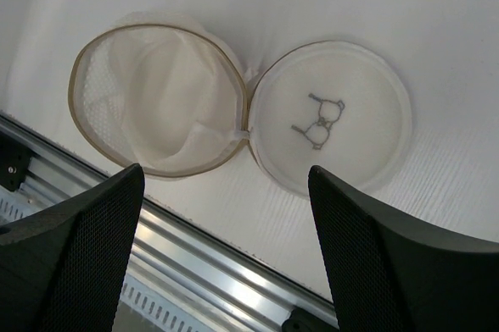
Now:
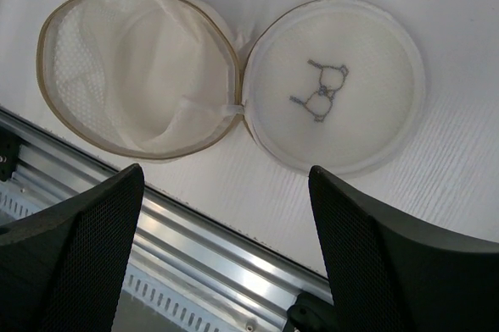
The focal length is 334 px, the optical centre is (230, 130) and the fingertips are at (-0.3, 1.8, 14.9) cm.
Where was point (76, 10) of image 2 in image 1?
[108, 41]
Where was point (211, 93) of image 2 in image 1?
[221, 119]
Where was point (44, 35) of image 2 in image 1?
[78, 62]
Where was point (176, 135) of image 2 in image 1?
[187, 156]
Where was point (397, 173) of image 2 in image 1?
[386, 199]
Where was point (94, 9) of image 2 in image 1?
[122, 40]
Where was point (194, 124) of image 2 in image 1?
[205, 146]
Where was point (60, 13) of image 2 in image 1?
[94, 44]
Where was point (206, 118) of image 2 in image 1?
[215, 141]
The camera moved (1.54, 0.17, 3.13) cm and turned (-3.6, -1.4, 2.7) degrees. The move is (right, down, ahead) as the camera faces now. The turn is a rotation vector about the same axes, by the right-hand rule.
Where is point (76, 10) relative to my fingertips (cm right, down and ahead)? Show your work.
Match in image 1: (108, 41)
Lens distortion: small
Without the rotation = (108, 41) rotated by (3.6, 1.4, -2.7) degrees = (110, 25)
Parallax in x = 110 - 76 = 34 px
Pixels from centre = 110 - 230 = -120 px
Depth = (focal length * move right - pixels from centre * move ahead) / parallax = (334 * 1.54 - (-120) * 3.13) / 34 = (514.36 - (-375.6)) / 34 = 889.96 / 34 = 26.2 cm
Right of the camera = (x - centre x) * depth / focal length = (76 - 230) * 26.2 / 334 = -12.1 cm
Down from the camera = (y - centre y) * depth / focal length = (10 - 130) * 26.2 / 334 = -9.4 cm
Offset = (right, down, depth) - fingertips = (-12.1, -9.4, 26.2) - (-0.3, 1.8, 14.9) = (-11.8, -11.2, 11.3) cm
Would closing now pinch that exact spot? no
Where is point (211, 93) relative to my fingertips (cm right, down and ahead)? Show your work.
Match in image 1: (221, 119)
Lens distortion: small
Without the rotation = (221, 119) rotated by (3.6, 1.4, -2.7) degrees = (228, 98)
Parallax in x = 228 - 211 = 17 px
Pixels from centre = 228 - 230 = -2 px
Depth = (focal length * move right - pixels from centre * move ahead) / parallax = (334 * 1.54 - (-2) * 3.13) / 17 = (514.36 - (-6.26)) / 17 = 520.62 / 17 = 30.6 cm
Right of the camera = (x - centre x) * depth / focal length = (211 - 230) * 30.6 / 334 = -1.7 cm
Down from the camera = (y - centre y) * depth / focal length = (93 - 130) * 30.6 / 334 = -3.4 cm
Offset = (right, down, depth) - fingertips = (-1.7, -3.4, 30.6) - (-0.3, 1.8, 14.9) = (-1.4, -5.2, 15.7) cm
Would closing now pinch that exact spot? no
